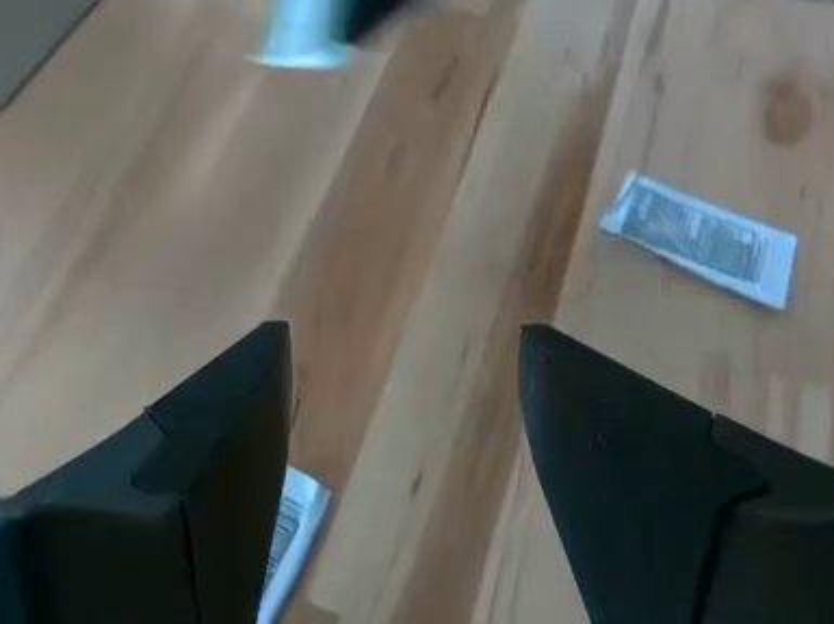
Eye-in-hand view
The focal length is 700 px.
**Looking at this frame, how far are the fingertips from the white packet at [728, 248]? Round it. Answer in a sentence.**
The straight-line distance between the gripper tips and the white packet at [728, 248] is 0.18 metres.

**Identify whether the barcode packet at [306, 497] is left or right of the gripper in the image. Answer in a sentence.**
For alignment with the barcode packet at [306, 497], the direction of travel is left.

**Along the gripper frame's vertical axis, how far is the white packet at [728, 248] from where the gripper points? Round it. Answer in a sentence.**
The TCP, moving up or down in the gripper's frame to center on the white packet at [728, 248], needs to go 0.03 metres down.

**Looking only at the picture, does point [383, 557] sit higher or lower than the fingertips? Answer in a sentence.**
In the picture, point [383, 557] appears lower than the fingertips.

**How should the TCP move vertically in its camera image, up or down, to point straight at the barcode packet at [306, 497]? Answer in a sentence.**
In the gripper's camera frame, the direction toward the barcode packet at [306, 497] is down.

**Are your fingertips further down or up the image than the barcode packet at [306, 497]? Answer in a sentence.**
In the image, the fingertips appear further up.

